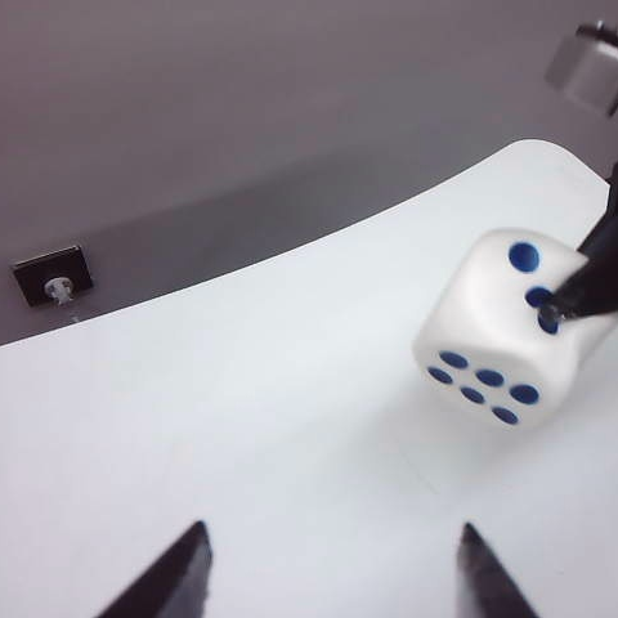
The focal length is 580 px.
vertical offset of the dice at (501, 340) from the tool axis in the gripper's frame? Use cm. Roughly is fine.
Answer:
Down by 6cm.
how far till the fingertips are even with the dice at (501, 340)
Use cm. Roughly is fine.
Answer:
17cm.
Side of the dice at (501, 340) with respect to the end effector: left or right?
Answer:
Right.
